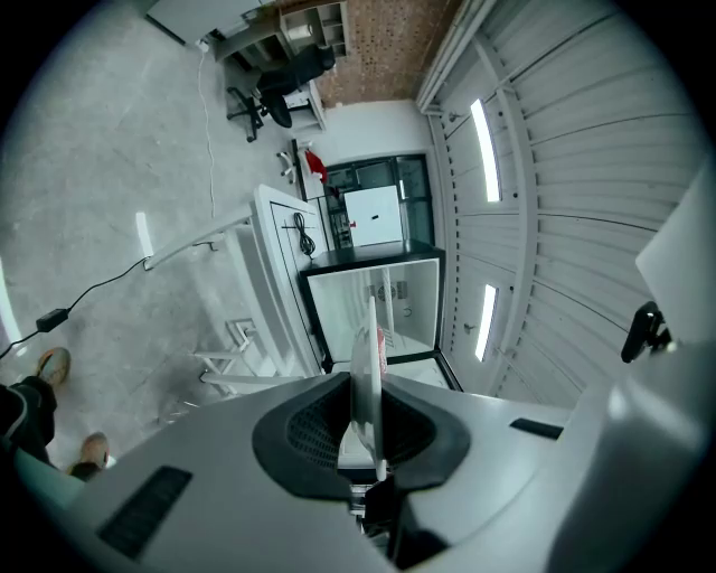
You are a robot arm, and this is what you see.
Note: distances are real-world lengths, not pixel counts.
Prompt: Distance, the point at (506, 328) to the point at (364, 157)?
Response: approximately 3.74m

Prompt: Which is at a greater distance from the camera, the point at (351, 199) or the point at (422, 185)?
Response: the point at (422, 185)

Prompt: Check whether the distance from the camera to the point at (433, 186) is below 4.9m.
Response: yes

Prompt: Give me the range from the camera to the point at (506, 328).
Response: approximately 1.72m

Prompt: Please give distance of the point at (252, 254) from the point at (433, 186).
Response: approximately 3.67m

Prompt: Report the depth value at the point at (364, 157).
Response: approximately 2.86m

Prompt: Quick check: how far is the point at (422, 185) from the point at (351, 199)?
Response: approximately 1.66m

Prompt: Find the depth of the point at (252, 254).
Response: approximately 0.61m

